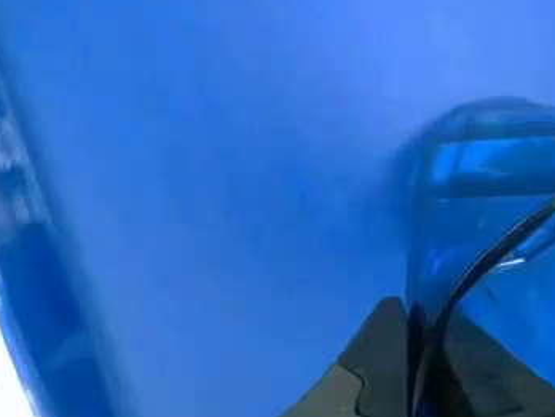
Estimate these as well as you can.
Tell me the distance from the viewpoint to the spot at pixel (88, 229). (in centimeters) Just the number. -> 18.1
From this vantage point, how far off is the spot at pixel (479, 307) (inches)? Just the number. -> 6.5
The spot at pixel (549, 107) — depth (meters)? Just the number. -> 0.161
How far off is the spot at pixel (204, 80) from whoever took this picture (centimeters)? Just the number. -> 17.2
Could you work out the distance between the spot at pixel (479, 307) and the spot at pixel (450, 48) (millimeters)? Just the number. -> 85
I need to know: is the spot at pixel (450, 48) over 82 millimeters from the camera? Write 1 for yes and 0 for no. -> 1
